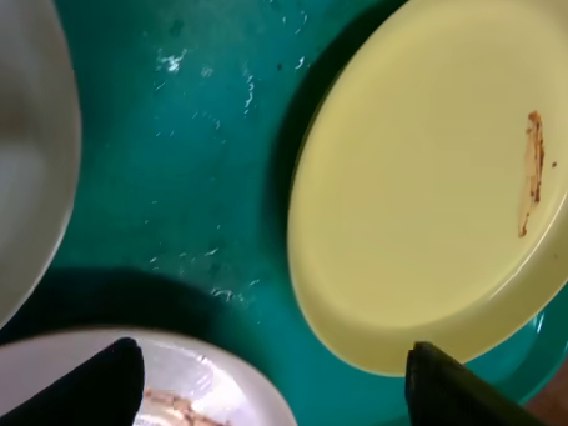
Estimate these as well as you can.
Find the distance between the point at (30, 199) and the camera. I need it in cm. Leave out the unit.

12.4

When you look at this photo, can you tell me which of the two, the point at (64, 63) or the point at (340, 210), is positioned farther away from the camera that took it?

point at (340, 210)

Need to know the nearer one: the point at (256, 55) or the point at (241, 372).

point at (256, 55)

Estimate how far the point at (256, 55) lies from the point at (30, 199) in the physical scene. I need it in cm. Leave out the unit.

8.9

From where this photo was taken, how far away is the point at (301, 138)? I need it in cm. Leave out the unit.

16.1

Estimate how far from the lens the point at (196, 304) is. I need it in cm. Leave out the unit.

17.1

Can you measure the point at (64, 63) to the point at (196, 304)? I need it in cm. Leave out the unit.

10.3

